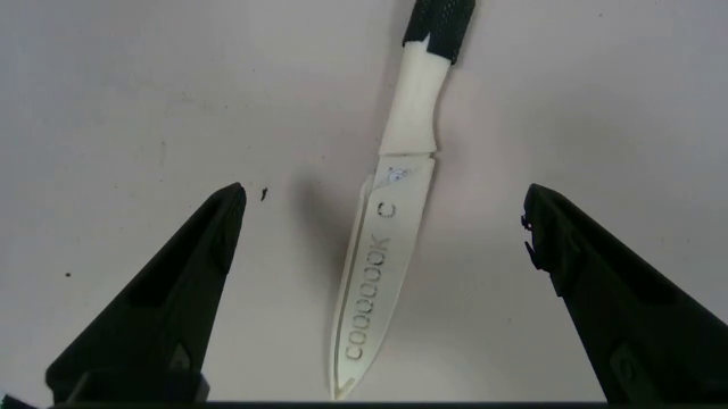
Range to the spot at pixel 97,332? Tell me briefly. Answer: Looks like 6.6 centimetres.
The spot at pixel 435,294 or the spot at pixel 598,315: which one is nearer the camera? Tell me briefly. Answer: Closer: the spot at pixel 598,315
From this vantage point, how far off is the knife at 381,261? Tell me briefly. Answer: Maybe 15.3 centimetres.
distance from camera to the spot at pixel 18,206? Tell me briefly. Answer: About 15.8 centimetres from the camera.
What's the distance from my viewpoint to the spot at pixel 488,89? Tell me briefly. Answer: Around 15.3 centimetres.
